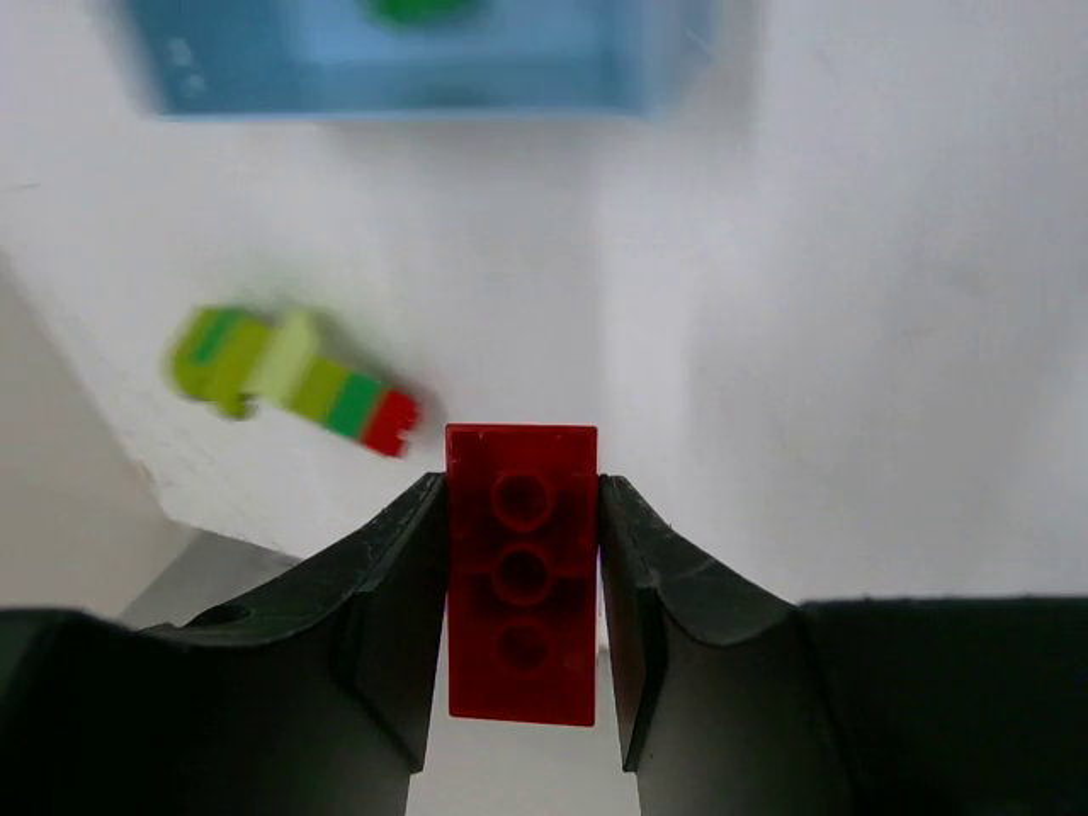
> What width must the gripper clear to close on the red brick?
About 0.029 meters.
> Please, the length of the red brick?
About 0.060 meters.
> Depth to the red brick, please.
About 0.133 meters.
